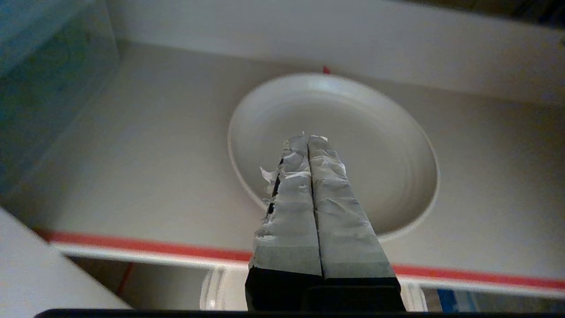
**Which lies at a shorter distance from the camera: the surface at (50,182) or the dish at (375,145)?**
The surface at (50,182).

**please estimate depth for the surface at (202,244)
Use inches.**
About 8.3 in.

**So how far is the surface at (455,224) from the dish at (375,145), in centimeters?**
About 10.2 cm.

